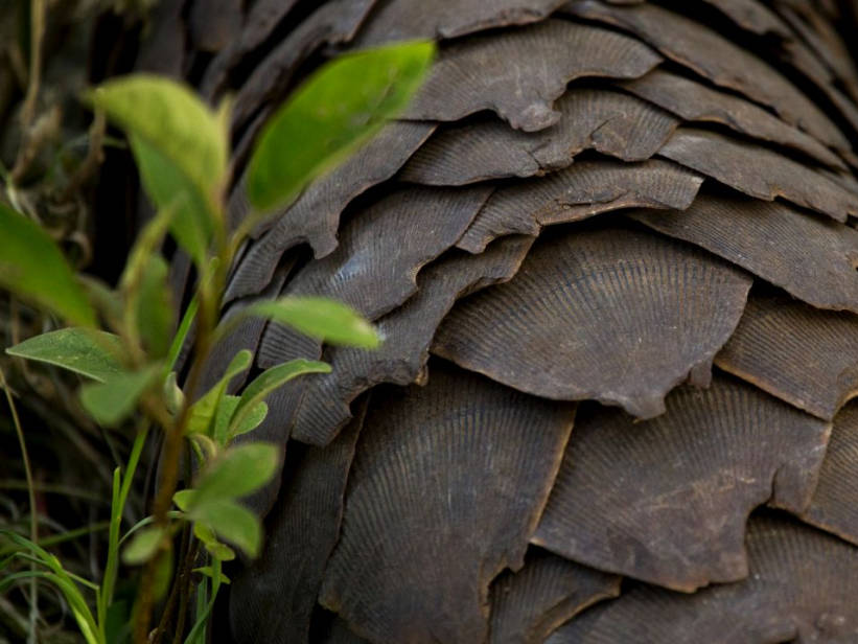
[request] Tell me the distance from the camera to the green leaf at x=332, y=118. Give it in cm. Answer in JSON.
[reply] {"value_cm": 27.0}
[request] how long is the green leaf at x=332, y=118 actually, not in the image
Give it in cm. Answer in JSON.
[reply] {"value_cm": 3.8}
